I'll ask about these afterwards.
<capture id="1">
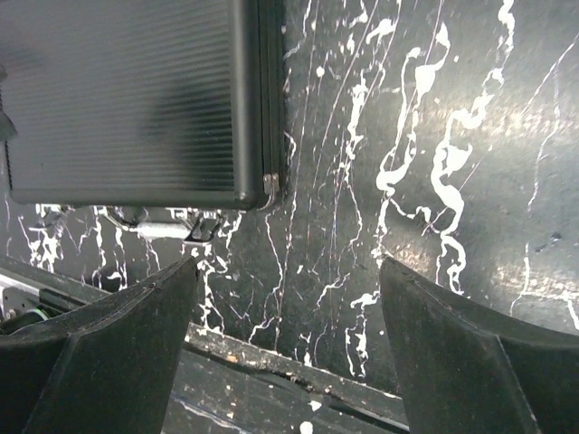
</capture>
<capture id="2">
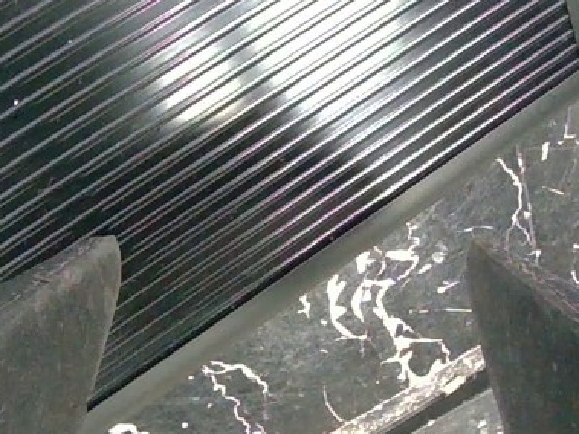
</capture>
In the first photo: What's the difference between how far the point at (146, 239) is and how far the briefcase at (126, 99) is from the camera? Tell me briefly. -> 0.101 m farther.
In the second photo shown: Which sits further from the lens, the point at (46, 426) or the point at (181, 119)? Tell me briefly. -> Probably the point at (181, 119).
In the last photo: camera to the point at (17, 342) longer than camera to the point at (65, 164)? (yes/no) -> No.
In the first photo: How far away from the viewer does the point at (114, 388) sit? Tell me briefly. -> 0.081 m or so.
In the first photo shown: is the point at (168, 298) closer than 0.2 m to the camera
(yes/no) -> Yes.
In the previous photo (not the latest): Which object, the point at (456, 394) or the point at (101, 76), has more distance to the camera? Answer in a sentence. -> I'd go with the point at (101, 76).
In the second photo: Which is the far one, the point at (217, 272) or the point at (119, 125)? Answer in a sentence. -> It would be the point at (217, 272).
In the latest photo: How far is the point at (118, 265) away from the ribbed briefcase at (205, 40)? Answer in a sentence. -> It's about 0.060 m.
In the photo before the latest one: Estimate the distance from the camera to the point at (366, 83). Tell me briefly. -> About 0.269 m from the camera.
